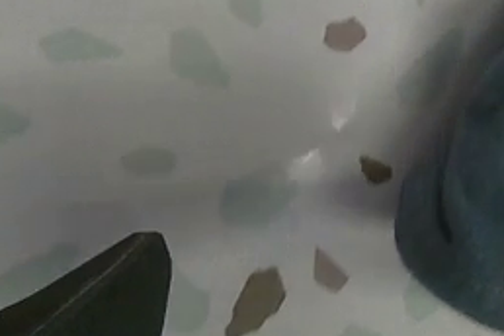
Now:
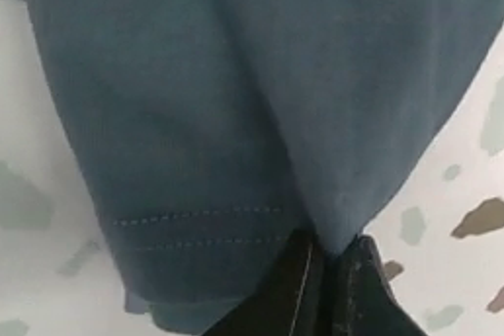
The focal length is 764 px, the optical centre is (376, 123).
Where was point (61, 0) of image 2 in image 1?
out of view
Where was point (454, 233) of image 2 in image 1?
out of view
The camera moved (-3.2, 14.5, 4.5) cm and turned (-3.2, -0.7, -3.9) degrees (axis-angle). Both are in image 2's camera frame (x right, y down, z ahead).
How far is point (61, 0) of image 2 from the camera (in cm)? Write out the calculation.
Match in image 1: out of view, so can't triangulate
Depth ≈ 14.4 cm
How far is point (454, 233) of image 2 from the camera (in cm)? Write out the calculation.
Match in image 1: out of view, so can't triangulate
Depth ≈ 20.8 cm
